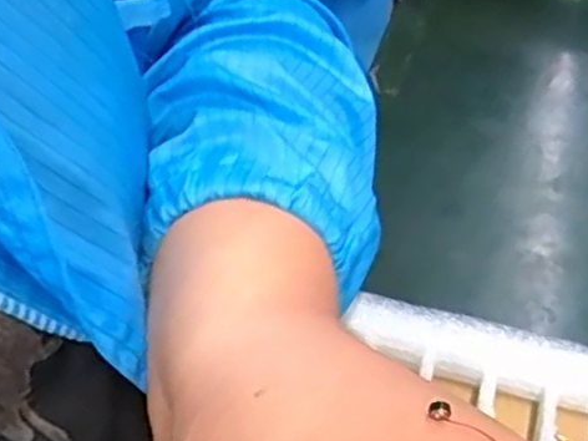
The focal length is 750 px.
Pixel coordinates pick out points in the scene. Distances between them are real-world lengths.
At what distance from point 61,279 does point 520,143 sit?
1.157 feet

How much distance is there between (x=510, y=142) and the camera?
0.48m

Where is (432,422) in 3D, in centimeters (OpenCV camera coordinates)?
(2.9, 4.2, 15.3)

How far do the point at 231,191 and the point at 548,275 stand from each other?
0.26 meters

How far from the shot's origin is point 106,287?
218 millimetres

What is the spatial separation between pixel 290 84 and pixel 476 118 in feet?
0.84

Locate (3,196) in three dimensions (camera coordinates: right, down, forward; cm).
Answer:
(-6.3, -0.5, 17.9)

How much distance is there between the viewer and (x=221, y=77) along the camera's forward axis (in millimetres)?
269

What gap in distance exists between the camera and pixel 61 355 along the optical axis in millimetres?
220

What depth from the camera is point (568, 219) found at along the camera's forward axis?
0.44 metres

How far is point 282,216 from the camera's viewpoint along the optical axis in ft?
0.74

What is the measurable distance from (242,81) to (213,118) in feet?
0.07

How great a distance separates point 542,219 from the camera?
17.45 inches

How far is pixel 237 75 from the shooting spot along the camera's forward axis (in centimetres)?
27.1

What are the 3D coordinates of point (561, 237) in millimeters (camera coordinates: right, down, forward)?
(161, 10, 435)

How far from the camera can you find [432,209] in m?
0.47
